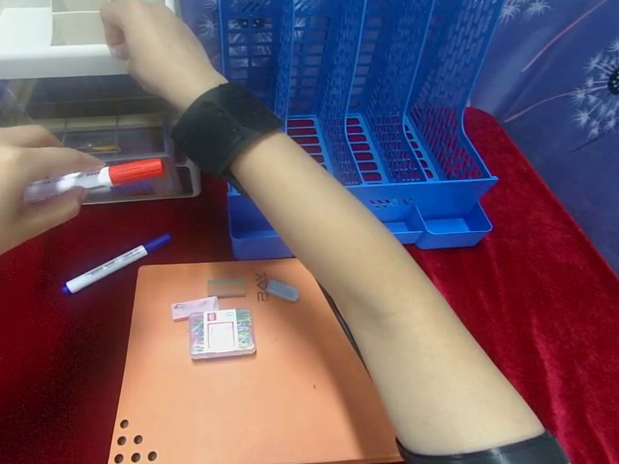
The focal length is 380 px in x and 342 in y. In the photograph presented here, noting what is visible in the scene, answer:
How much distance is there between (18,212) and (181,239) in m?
0.303

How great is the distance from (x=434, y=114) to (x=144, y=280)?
0.515 metres

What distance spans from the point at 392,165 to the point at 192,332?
394 mm

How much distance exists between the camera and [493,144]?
68.4cm

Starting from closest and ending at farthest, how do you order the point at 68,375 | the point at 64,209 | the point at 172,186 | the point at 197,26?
the point at 64,209, the point at 172,186, the point at 68,375, the point at 197,26

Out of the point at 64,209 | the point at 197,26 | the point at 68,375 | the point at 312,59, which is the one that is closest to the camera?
the point at 64,209

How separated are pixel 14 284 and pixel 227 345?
0.875 ft

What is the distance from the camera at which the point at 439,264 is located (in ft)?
1.709

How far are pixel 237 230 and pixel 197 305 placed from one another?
0.106 m

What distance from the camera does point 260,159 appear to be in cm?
25.1

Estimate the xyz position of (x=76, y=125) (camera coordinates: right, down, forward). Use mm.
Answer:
(-249, -126, 369)

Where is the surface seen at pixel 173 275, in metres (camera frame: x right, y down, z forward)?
(-0.167, 0.060, 0.451)

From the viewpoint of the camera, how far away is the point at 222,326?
40.3 centimetres

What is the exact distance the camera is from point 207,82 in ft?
0.832

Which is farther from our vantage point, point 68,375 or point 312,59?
point 312,59

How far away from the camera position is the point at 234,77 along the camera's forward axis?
56.2cm

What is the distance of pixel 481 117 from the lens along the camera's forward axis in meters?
0.730

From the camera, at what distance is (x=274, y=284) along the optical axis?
45.4 centimetres

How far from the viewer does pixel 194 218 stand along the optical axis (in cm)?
50.5

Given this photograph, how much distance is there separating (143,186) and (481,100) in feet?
2.160

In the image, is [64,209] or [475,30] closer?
[64,209]

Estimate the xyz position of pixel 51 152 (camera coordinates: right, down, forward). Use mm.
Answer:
(-148, -51, 196)
